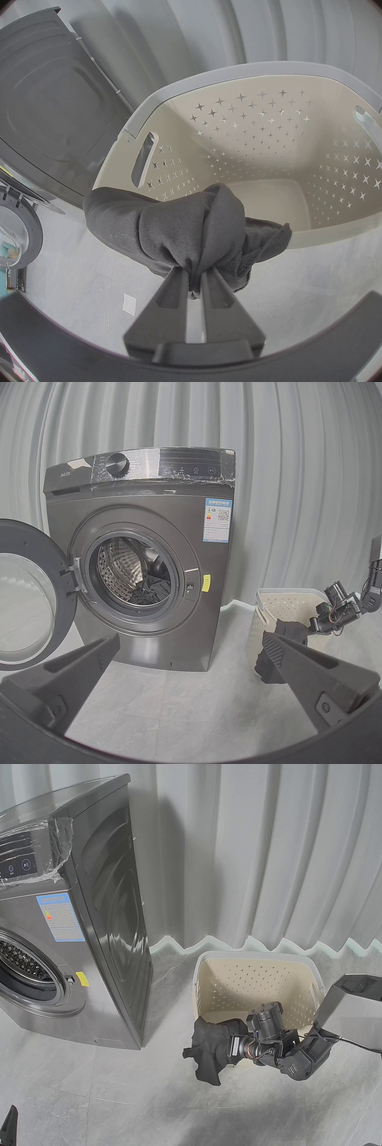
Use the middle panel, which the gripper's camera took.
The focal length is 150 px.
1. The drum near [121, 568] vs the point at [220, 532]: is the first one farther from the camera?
Yep
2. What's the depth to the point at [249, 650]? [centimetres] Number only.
70.9
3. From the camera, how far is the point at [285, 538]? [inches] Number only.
36.2
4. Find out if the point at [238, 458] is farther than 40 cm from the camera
Yep
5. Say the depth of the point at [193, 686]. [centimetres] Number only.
58.6
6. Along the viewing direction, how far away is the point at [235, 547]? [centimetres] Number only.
93.8
